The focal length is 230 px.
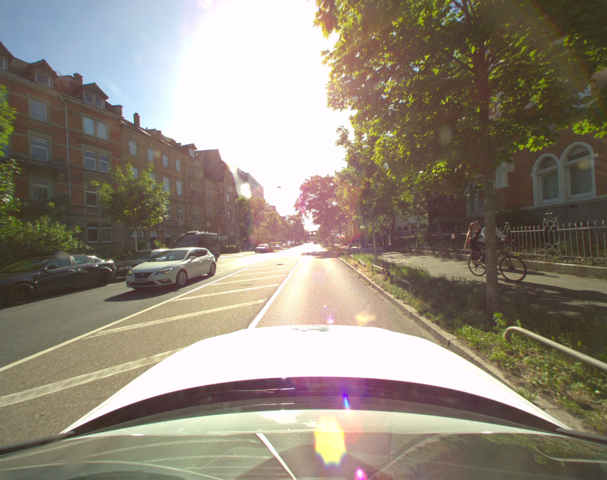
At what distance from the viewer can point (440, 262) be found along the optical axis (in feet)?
34.6

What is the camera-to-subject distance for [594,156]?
33.7 ft

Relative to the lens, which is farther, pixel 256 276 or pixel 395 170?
pixel 256 276

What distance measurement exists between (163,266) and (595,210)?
60.7 feet

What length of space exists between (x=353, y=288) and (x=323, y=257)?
12.2 m

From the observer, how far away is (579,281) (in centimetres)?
530

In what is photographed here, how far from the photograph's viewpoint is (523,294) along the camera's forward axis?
15.9 ft

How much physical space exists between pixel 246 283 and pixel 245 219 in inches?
2177

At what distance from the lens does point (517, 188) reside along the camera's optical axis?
14.2 m

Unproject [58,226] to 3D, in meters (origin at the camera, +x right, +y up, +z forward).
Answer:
(-15.28, 0.71, 13.94)

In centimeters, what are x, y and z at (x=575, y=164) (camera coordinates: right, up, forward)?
(1322, 361, 1123)

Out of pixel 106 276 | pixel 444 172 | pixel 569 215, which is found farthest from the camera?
pixel 569 215

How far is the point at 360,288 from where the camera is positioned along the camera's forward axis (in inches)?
278

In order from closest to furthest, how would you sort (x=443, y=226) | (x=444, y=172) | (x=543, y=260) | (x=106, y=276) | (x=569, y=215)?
1. (x=444, y=172)
2. (x=543, y=260)
3. (x=106, y=276)
4. (x=569, y=215)
5. (x=443, y=226)

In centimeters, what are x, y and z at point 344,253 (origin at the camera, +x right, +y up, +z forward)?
(292, -118, 1806)

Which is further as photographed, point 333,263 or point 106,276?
point 333,263

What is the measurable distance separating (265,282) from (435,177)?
20.3ft

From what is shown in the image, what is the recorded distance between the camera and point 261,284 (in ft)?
25.6

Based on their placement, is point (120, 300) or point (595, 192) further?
point (595, 192)

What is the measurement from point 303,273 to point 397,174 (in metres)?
6.50

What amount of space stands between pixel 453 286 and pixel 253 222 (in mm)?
58830

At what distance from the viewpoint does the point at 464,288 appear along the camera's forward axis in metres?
4.99

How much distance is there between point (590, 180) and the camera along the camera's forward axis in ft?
34.6
